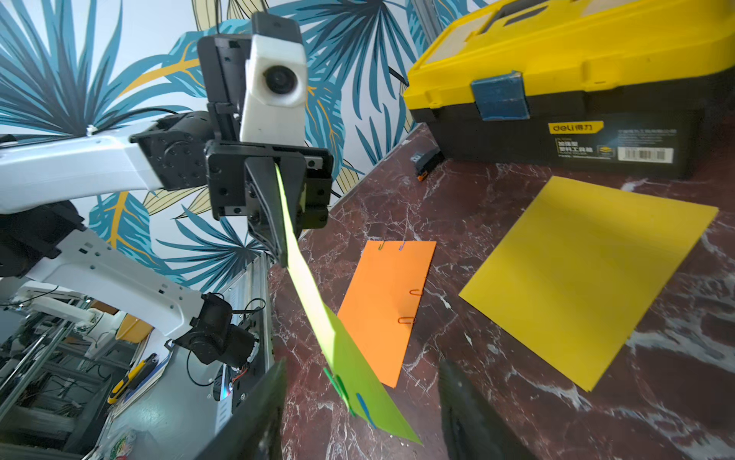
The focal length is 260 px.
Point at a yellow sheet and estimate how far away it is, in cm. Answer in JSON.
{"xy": [570, 280], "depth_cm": 28.4}
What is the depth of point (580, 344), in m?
0.249
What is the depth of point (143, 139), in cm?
24.8
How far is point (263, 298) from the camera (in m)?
0.635
